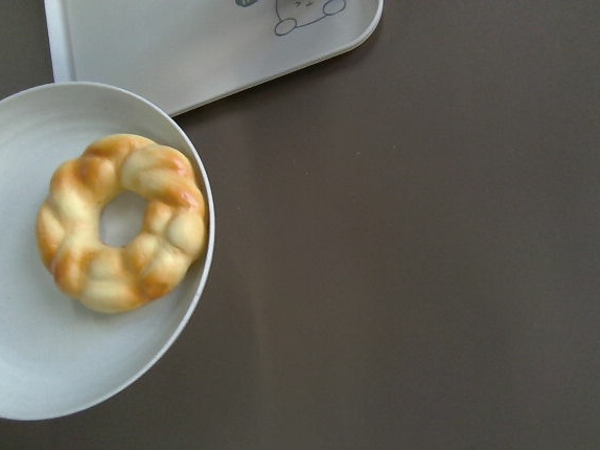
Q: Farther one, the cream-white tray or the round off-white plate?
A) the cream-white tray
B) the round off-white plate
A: A)
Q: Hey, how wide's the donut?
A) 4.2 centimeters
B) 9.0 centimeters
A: B)
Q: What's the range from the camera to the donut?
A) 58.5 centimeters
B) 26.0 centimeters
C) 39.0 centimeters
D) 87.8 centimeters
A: B)
